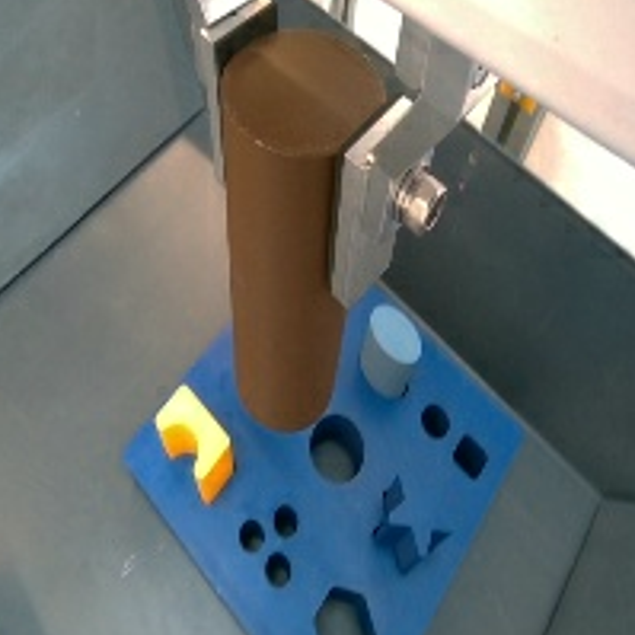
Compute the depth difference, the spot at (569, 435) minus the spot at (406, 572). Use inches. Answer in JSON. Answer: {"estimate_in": 3.4}
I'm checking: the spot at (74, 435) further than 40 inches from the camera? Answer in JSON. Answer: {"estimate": false}
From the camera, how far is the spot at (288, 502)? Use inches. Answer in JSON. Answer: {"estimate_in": 14.9}
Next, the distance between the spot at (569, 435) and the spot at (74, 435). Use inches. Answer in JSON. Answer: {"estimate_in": 17.2}
